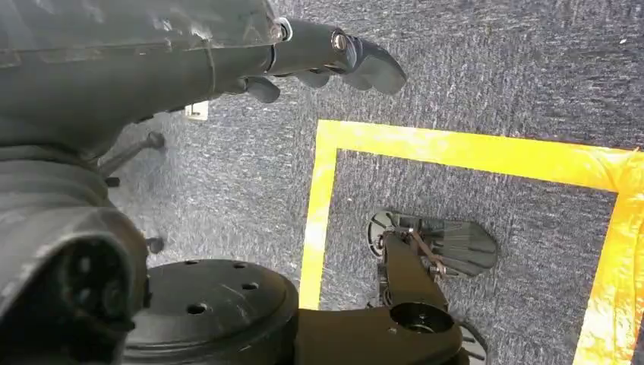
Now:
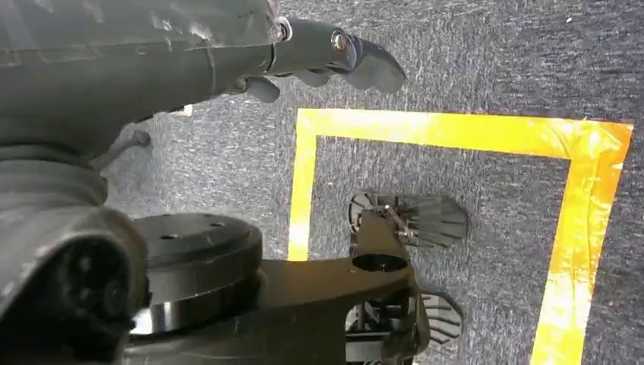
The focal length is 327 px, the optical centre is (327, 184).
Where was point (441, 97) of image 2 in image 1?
[474, 117]
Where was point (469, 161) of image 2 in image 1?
[502, 187]
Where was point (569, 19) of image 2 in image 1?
[623, 40]
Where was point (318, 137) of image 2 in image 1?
[339, 150]
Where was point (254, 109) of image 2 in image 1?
[273, 118]
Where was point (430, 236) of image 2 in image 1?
[455, 263]
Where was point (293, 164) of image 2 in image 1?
[311, 177]
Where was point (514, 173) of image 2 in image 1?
[552, 203]
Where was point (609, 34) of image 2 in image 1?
out of view
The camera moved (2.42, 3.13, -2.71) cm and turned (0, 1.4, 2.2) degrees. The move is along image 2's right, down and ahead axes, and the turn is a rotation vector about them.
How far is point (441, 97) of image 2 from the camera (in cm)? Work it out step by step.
In image 1: (474, 117)
Lens distortion: small
With the camera's turn undone = (474, 117) rotated by (0, -1.4, -2.2) degrees = (462, 112)
Disparity in x = 462 − 441 = 21 px
Pixels from centre = 462 − 327 = 135 px
Depth = (focal length × move right − pixels from centre × move ahead) ÷ disparity = (327 × 2.42 − 135 × (-2.71)) ÷ 21 = (791.34 − (-365.85)) ÷ 21 = 1157.19 ÷ 21 = 55.1 cm
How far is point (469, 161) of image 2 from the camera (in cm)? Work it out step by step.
In image 1: (502, 187)
Lens distortion: small
With the camera's turn undone = (502, 187) rotated by (0, -1.4, -2.2) degrees = (492, 180)
Disparity in x = 492 − 469 = 23 px
Pixels from centre = 492 − 327 = 165 px
Depth = (focal length × move right − pixels from centre × move ahead) ÷ disparity = (327 × 2.42 − 165 × (-2.71)) ÷ 23 = (791.34 − (-447.15)) ÷ 23 = 1238.49 ÷ 23 = 53.8 cm
